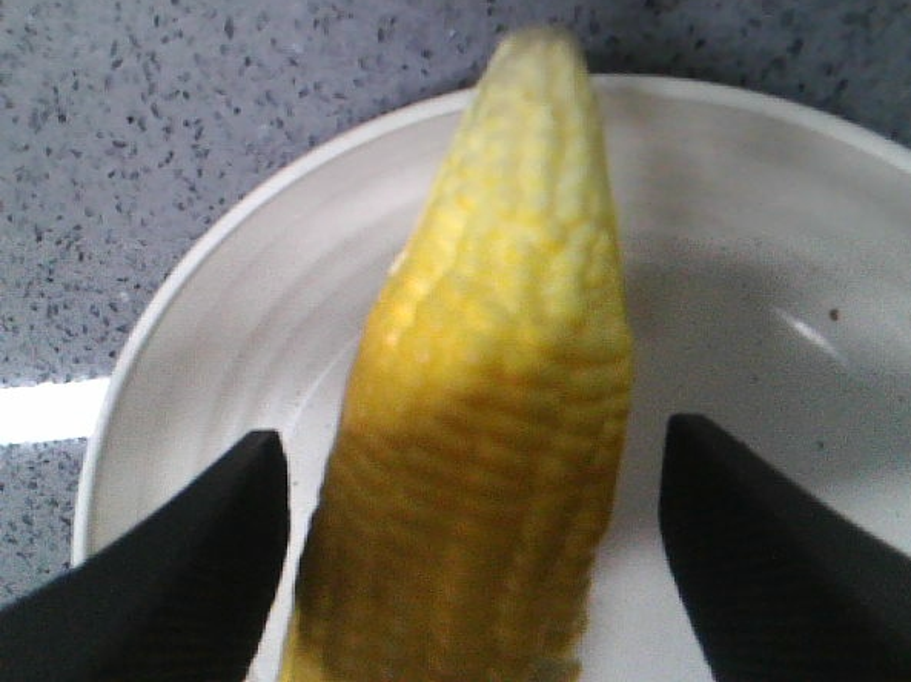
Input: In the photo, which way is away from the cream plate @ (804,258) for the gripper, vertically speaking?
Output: down
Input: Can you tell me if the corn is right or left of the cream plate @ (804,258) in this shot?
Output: left
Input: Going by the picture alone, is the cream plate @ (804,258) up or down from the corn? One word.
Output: up
